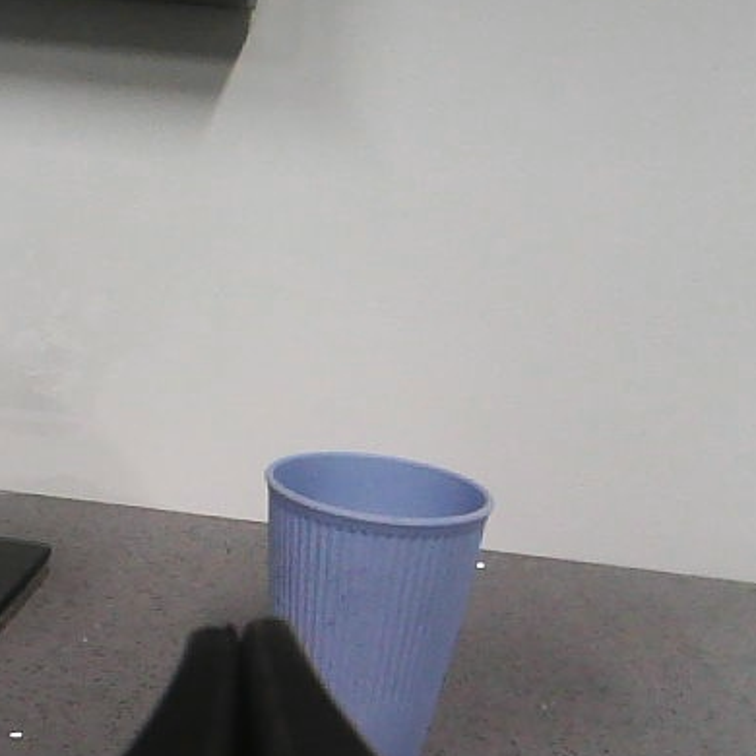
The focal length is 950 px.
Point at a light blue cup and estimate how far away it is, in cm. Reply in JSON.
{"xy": [373, 534], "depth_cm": 30.6}
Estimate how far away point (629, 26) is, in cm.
52.7
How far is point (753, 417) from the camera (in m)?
0.57
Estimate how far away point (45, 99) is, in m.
0.57
